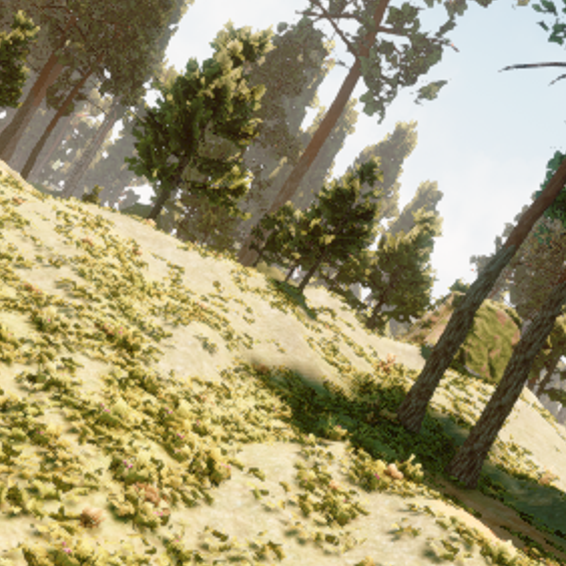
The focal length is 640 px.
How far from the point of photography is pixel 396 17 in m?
57.0

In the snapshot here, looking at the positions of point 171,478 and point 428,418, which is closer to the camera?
point 171,478

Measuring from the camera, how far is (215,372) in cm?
1600

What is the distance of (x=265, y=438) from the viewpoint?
44.8ft

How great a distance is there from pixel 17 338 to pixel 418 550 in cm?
874

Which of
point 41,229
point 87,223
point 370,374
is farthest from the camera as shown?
point 370,374

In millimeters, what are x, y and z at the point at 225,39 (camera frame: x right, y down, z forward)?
(-2578, -10710, 29337)

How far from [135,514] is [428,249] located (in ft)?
113

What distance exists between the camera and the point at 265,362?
18.7 meters

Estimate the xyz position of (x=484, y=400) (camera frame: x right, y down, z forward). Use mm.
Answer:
(8293, 4943, 26411)

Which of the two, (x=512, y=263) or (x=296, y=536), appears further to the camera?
(x=512, y=263)

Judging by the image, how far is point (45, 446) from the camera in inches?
395

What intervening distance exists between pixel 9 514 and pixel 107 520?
1.37 metres

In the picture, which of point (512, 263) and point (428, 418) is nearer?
point (428, 418)

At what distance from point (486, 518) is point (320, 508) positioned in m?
4.86

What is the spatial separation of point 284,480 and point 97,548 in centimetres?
405

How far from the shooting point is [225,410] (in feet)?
46.7

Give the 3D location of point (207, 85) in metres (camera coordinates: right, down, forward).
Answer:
(-3.19, -8.18, 27.55)

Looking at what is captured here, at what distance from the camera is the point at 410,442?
17609 mm

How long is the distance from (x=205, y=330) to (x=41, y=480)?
819 cm

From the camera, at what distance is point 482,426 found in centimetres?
1707

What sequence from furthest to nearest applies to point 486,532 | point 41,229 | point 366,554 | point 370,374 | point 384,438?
point 370,374
point 41,229
point 384,438
point 486,532
point 366,554

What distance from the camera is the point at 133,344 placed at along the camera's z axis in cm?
1482
